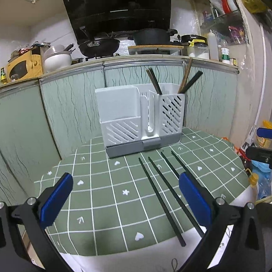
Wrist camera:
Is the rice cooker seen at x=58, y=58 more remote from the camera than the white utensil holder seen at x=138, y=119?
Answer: Yes
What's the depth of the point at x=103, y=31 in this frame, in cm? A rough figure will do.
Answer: About 88 cm
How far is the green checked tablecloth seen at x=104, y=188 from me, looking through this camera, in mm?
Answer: About 258 mm
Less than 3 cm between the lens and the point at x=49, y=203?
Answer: No
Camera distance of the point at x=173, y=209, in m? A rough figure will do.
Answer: About 0.21 m
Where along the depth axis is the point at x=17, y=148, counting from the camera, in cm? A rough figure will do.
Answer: About 45 cm
